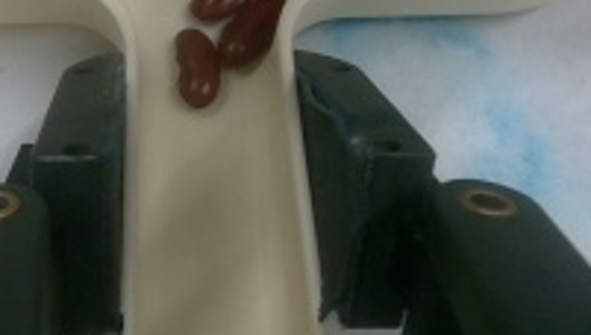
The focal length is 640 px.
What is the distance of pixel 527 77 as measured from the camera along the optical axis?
12.9 cm

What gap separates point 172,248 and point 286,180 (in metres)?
0.021

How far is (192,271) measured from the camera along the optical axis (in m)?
0.099

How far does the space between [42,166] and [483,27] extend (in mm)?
92

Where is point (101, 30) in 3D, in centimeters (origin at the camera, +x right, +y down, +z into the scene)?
(-3.3, -2.3, 10.4)

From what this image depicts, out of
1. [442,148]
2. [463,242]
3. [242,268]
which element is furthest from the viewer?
[442,148]

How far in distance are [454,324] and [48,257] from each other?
0.043 m

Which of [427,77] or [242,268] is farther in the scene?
[427,77]

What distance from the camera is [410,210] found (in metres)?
0.078

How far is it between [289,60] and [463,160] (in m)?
0.041

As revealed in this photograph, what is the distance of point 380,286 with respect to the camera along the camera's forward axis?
81mm

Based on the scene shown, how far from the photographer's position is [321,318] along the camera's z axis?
0.094m

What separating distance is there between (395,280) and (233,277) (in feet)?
0.094

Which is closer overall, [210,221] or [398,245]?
[398,245]

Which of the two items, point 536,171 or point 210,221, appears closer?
point 210,221

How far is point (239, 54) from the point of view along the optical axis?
4.16 inches

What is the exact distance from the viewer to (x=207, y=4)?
4.19 inches

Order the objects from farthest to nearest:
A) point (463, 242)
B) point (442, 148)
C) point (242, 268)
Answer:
point (442, 148) > point (242, 268) > point (463, 242)

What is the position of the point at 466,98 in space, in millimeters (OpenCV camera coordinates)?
(31, -13, 126)

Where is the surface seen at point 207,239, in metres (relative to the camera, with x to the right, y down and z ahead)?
(-0.014, 0.011, 0.101)

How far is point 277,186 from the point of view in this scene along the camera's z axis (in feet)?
0.337

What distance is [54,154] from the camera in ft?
0.229

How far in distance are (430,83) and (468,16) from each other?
0.017 meters
